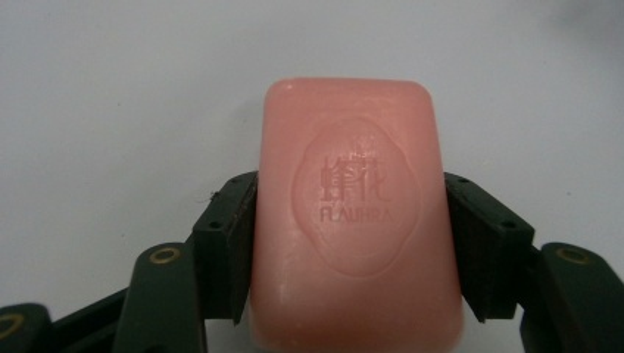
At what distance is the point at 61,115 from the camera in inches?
4.78

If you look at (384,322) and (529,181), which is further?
(529,181)

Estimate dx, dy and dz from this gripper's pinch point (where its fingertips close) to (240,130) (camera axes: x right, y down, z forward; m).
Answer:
(-0.037, -0.025, 0.007)

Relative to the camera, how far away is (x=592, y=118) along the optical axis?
12.5 cm

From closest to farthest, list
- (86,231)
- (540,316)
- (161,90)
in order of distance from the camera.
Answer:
(540,316), (86,231), (161,90)

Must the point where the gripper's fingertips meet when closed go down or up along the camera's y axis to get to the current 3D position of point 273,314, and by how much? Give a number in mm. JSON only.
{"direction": "down", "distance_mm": 21}

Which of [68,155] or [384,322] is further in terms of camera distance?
[68,155]

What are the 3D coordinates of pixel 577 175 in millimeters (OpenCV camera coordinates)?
(98, 0, 117)

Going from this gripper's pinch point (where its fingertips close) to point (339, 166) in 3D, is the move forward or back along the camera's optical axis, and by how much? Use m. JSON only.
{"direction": "back", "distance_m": 0.039}

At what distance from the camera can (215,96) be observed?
12.6 centimetres

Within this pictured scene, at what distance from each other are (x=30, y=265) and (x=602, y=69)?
22.8 centimetres

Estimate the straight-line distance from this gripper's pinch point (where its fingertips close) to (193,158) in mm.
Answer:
55

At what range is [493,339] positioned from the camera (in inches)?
3.74

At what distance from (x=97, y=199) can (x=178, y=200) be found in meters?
0.028

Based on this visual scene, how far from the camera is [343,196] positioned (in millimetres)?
72

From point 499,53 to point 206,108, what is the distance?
0.409 feet

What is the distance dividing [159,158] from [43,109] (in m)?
0.052

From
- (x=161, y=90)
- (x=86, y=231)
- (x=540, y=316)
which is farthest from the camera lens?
(x=161, y=90)

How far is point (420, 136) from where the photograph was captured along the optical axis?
0.080 m

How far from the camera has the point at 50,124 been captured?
0.120 metres

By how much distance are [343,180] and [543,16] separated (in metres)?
0.142

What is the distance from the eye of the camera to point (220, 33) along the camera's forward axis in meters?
0.137

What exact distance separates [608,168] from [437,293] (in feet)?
0.328

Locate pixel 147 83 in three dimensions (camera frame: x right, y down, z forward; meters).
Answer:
(-0.066, -0.038, 0.127)

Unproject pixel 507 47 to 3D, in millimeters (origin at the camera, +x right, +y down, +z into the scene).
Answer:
(84, -56, 137)

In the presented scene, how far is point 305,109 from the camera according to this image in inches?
3.14

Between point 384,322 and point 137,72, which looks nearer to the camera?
point 384,322
